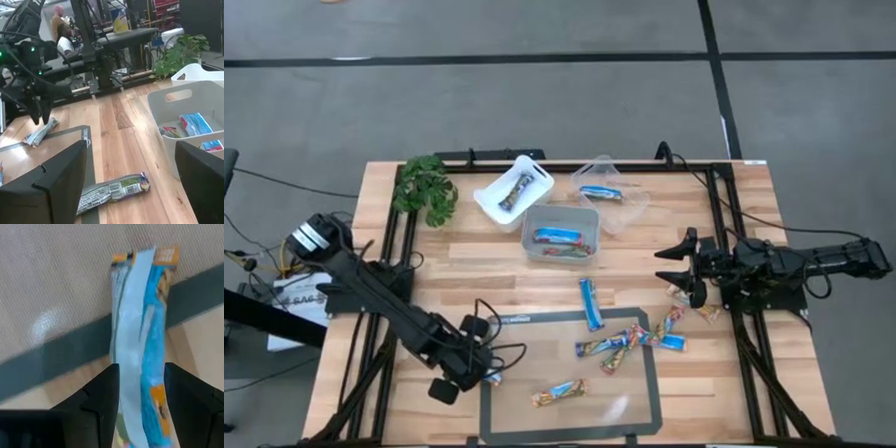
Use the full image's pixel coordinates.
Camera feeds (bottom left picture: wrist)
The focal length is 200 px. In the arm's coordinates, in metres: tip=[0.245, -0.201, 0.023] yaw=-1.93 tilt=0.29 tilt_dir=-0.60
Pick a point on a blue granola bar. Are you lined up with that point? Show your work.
Blue granola bar: pixel (142, 342)
Going straight down, the gripper lands at: (141, 368)
Offset right in the image ~ 0.001 m
Offset up in the image ~ 0.015 m
Image right, in the arm's axes = (cos(yaw), sin(yaw)) = (cos(-1.93), sin(-1.93)) = (-0.352, -0.936)
Image up, in the arm's axes = (-sin(yaw), cos(yaw)) = (0.936, -0.352)
Move = offset right * image right + offset up * image up = 0.001 * (-0.352, -0.936) + 0.015 * (0.936, -0.352) = (0.014, -0.006) m
Goal = tip + move = (0.245, -0.201) + (0.014, -0.006) = (0.259, -0.207) m
Distance to move = sqrt(0.014**2 + (-0.006)**2) = 0.015 m
Lined up (within 0.02 m)? 0.015 < 0.02, so yes
